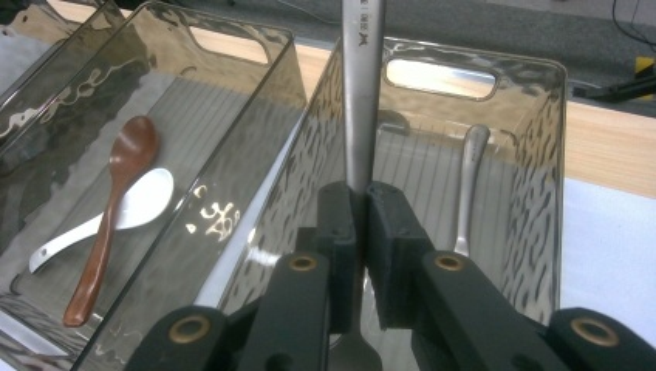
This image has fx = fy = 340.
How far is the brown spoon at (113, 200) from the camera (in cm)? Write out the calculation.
True size ≈ 17.5 cm
Edges: (64, 323), (147, 118)
Size in the image = sqrt((147 - 64)^2 + (323 - 118)^2) = 221 px
Depth = focal length * true size / size in the image = 340 * 17.5 / 221 = 26.9 cm
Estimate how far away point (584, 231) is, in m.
0.237
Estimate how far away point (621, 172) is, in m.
0.270
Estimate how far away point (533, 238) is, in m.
0.196
